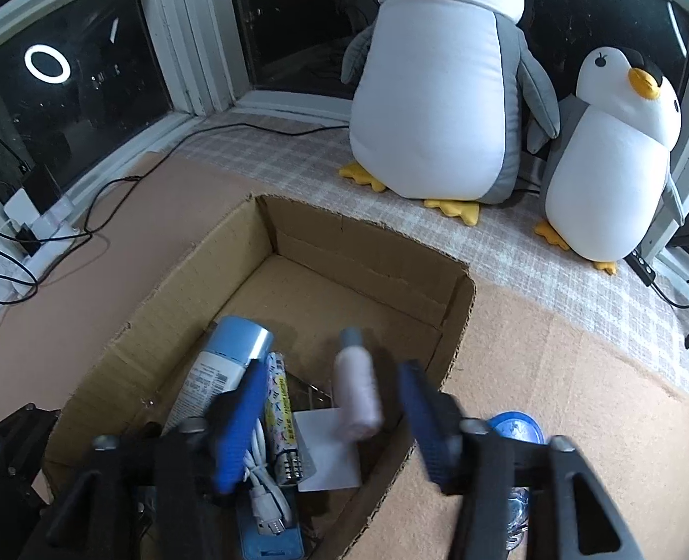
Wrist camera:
What is the distance between the camera and the blue lid at pixel column 517, row 427? Use millimeters. Tell me briefly. Estimated at 156mm.
In terms of depth, which comes first from the camera: the spot at pixel column 428, row 490 or the cardboard box at pixel column 372, row 259? Reply in plain English. The spot at pixel column 428, row 490, by the look of it.
The spot at pixel column 195, row 138 and the small pink bottle at pixel column 357, row 397: which is further from the camera? Answer in a sentence. That would be the spot at pixel column 195, row 138.
Who is nearer to the camera, the spot at pixel column 239, row 273 or the spot at pixel column 398, row 355? Tell me briefly. Closer: the spot at pixel column 398, row 355
Determine whether the spot at pixel column 451, row 267 is located at a distance greater than 100mm from the camera. Yes.
Depth of the spot at pixel column 195, row 395 from the viewer? Use millimeters. Tell me briefly. Depth: 157mm.
What's the depth to the spot at pixel column 236, row 156? Use millimeters. Tell me briefly. Depth: 374mm.
